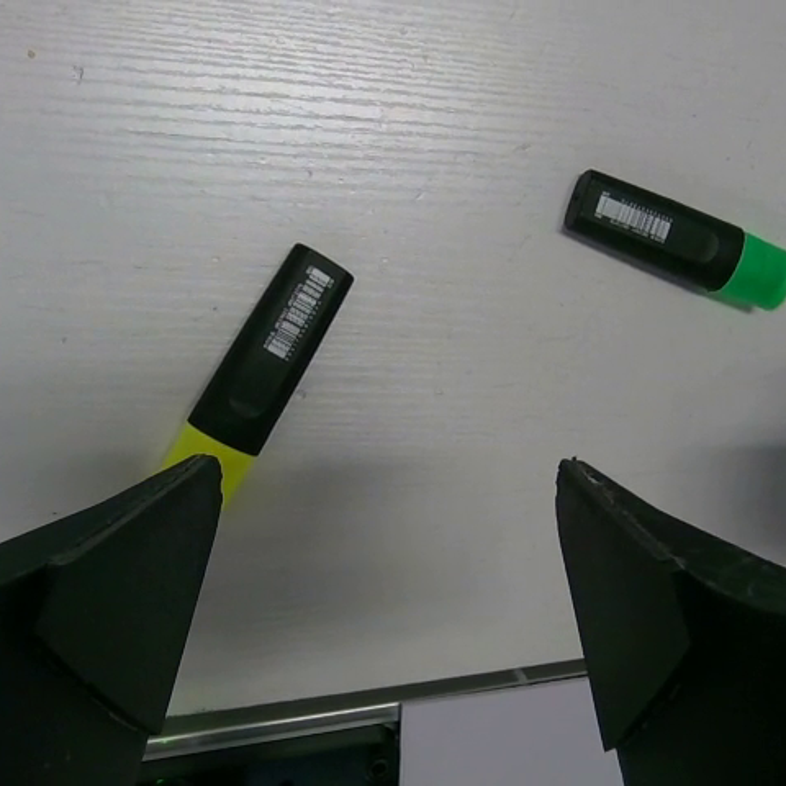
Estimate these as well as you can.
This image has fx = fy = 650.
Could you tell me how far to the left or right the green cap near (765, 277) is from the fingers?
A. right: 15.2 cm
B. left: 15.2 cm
A.
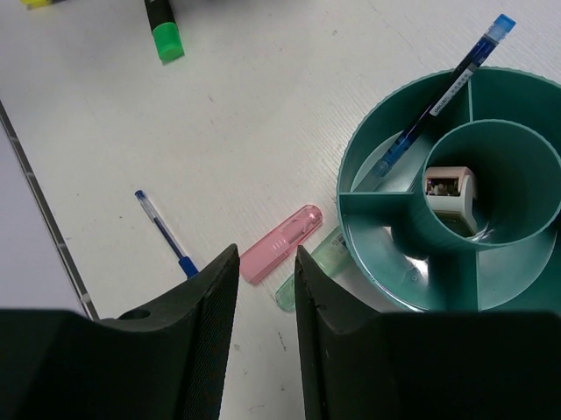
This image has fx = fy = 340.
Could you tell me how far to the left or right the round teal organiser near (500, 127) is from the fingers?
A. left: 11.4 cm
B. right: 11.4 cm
B.
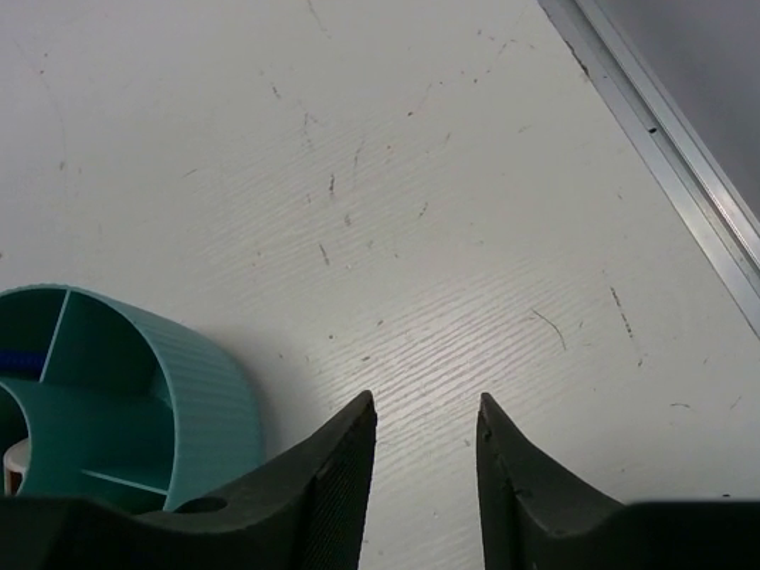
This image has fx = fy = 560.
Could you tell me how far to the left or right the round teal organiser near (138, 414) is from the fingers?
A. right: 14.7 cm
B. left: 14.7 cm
B.
